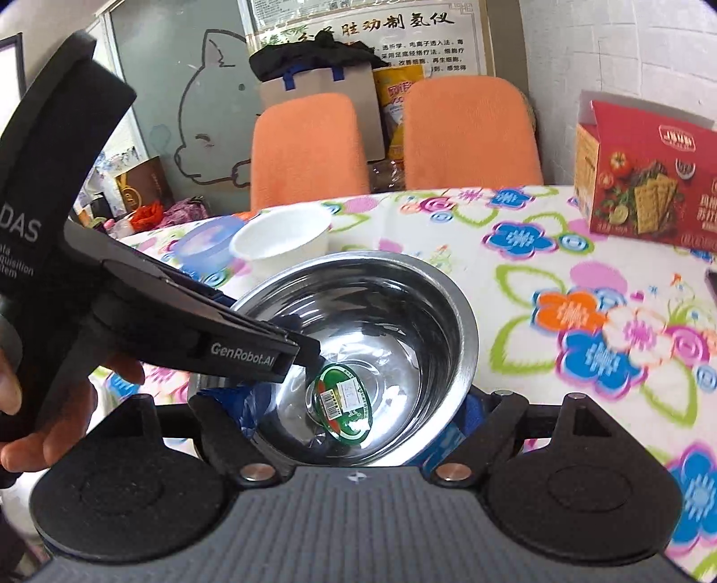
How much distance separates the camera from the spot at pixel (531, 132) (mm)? 733 mm
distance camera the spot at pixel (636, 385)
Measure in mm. 170 mm
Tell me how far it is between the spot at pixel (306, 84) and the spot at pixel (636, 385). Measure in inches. 47.5 in
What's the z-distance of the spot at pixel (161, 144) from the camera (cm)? 143.9 cm
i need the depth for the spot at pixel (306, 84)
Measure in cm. 99.6 cm
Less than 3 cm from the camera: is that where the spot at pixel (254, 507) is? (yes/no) no
